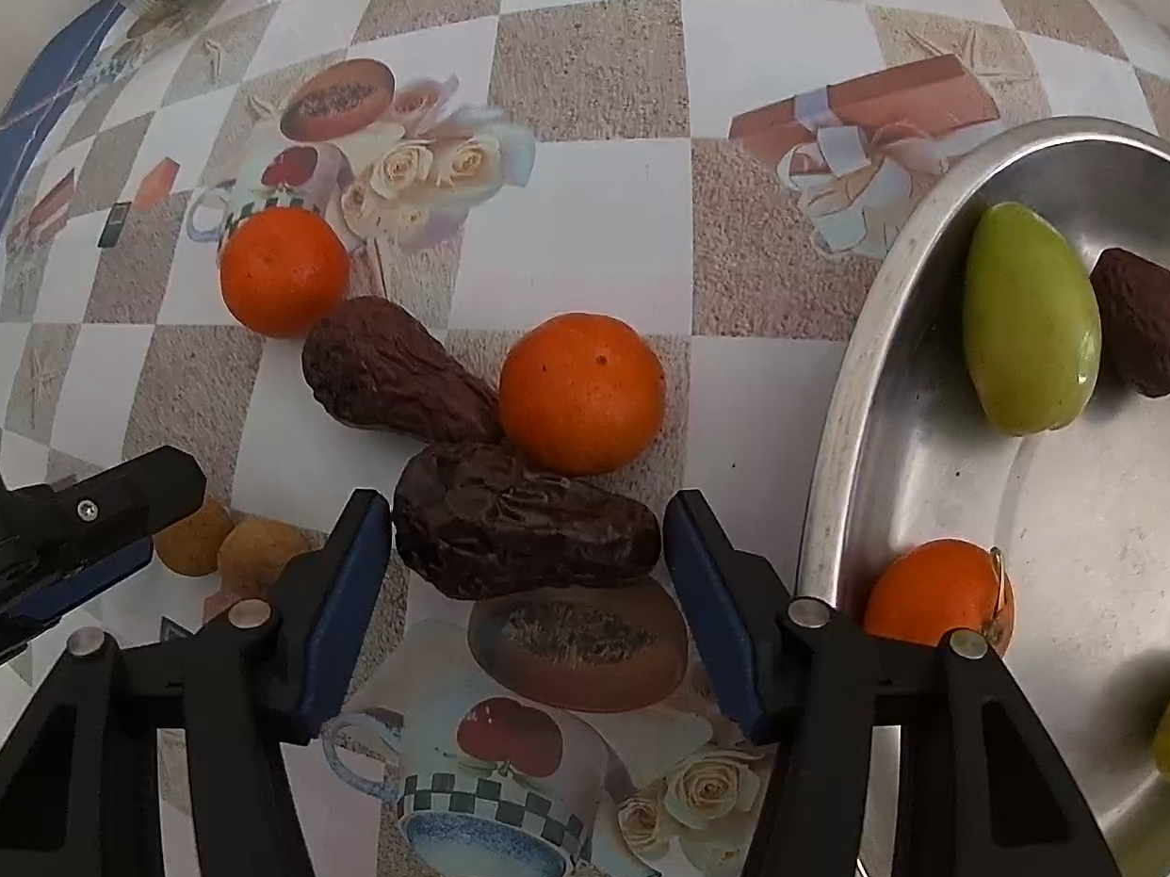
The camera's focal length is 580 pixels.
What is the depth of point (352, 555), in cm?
9.0
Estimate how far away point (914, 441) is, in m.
0.11
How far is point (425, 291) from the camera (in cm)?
16.5
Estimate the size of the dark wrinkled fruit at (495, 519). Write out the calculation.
Physical size ≈ 5.1 cm
Endpoints: (395, 525), (651, 511)
Size in pixels = √((651 − 395)² + (525 − 511)²) = 256 px
